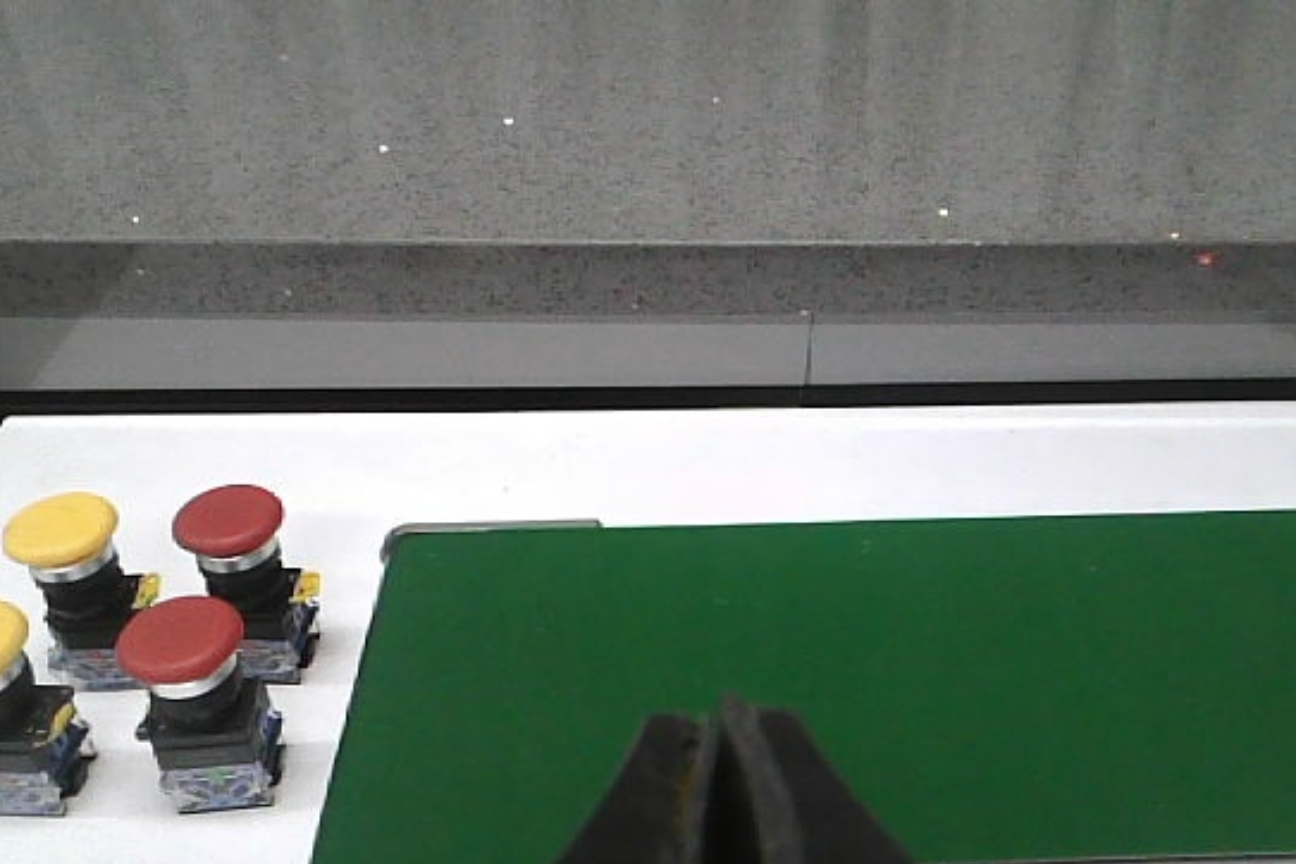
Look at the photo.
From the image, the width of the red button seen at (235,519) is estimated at 0.04 m.
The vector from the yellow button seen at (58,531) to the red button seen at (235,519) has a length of 0.06 m.
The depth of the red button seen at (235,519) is 0.43 m.
